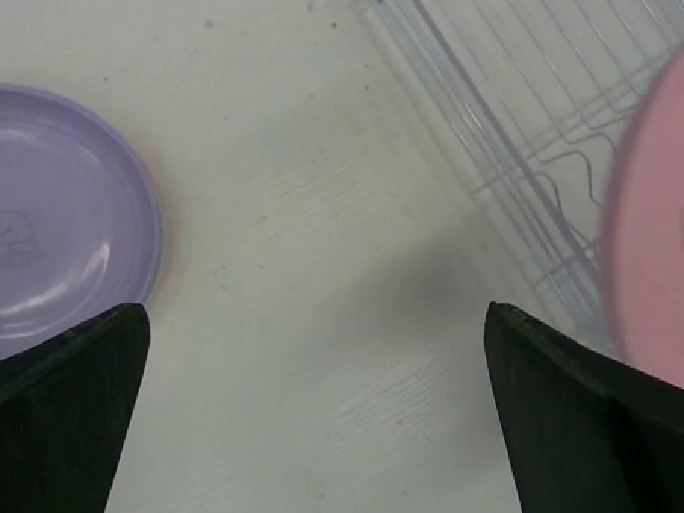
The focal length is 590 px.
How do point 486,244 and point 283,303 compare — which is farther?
point 486,244

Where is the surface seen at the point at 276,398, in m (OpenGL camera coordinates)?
(-0.053, -0.113, -0.473)

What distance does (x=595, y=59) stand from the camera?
559 mm

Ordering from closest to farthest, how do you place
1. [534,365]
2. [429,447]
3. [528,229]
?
[534,365]
[429,447]
[528,229]

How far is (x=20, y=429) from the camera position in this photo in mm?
90

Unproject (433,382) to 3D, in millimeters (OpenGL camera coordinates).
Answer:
(77, -105, -498)

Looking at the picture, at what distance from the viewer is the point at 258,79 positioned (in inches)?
19.56

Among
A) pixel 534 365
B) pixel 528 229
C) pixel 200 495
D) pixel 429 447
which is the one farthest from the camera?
pixel 528 229

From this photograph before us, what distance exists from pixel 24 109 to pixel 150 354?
200 mm

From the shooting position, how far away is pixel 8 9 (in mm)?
465

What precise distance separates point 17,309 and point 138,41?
0.765 feet

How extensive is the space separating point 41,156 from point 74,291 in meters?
0.100

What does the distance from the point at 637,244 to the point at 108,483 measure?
0.737 feet

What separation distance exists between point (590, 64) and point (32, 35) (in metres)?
0.493

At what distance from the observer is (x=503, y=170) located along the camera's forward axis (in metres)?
0.529

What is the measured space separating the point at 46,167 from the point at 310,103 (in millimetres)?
214

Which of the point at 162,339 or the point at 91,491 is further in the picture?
the point at 162,339

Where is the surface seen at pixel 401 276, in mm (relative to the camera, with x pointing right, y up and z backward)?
(50, -17, -502)

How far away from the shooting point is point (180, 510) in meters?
0.451

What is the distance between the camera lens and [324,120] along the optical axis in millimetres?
504

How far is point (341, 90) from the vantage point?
1.671 ft

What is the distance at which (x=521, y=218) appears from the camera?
0.528 m

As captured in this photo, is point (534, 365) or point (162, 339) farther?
point (162, 339)
